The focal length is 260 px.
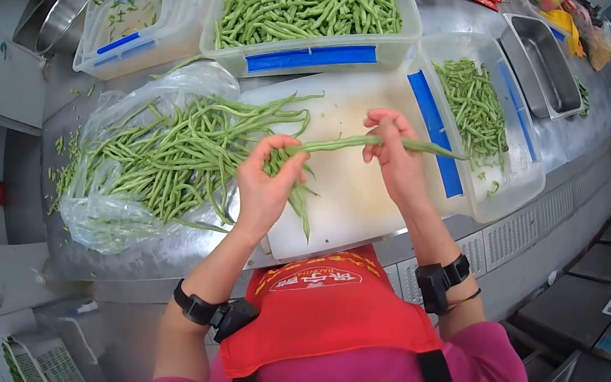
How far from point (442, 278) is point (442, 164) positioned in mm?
203

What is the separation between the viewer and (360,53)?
39.4 centimetres

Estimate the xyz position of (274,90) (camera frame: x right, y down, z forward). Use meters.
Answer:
(-0.065, -0.209, 0.499)

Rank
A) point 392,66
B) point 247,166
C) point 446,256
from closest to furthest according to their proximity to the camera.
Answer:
point 247,166, point 446,256, point 392,66

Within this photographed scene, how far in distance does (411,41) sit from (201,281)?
495 mm

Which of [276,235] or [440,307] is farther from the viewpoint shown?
[276,235]

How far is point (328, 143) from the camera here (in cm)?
30.7

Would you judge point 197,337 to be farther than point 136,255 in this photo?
No

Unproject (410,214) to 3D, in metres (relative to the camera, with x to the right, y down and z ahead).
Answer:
(0.134, 0.032, 0.305)

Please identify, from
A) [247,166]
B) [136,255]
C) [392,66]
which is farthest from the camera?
[136,255]

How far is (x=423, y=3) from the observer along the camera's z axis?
52.3 centimetres

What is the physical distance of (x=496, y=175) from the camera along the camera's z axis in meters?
0.471

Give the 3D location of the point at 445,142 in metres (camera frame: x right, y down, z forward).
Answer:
(0.248, -0.081, 0.398)

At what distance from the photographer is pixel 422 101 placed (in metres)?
0.404

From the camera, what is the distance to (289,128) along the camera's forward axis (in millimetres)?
485

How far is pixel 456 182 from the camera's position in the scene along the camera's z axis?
385 millimetres

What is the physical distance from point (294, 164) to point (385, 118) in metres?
0.117

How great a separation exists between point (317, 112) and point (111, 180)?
515 millimetres

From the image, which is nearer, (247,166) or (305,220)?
(247,166)

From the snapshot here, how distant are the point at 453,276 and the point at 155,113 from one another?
0.690 m

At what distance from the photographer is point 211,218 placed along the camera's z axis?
51.1 cm

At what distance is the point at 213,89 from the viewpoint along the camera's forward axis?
0.443 metres

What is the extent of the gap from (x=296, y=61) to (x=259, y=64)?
0.069 m
